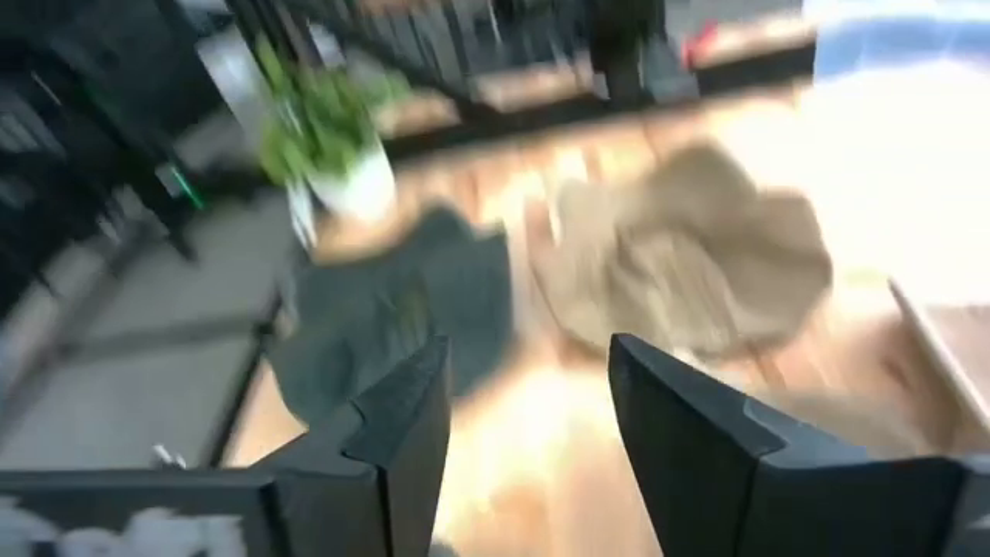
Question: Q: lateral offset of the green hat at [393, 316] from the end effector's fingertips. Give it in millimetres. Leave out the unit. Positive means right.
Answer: -93

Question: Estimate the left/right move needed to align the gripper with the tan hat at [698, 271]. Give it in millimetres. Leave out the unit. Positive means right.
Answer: 141

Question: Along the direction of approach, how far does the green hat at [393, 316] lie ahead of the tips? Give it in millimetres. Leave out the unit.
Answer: 283

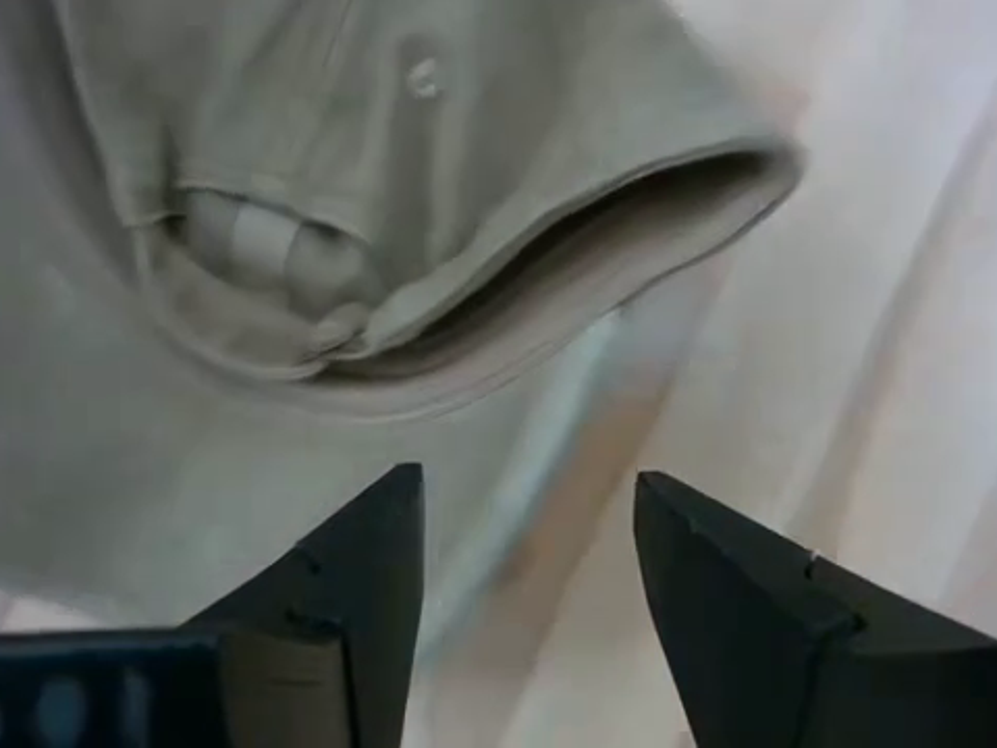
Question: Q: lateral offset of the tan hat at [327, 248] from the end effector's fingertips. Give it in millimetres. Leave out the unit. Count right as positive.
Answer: -48

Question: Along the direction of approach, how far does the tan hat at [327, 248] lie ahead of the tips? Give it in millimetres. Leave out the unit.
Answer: 71

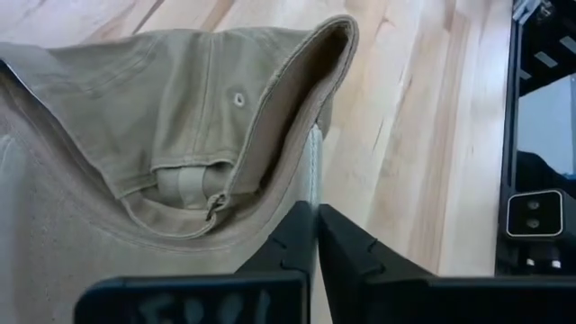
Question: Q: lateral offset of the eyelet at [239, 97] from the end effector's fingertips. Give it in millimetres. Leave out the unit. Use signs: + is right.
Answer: -44

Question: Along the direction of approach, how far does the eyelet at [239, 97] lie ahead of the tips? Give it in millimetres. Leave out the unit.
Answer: 102

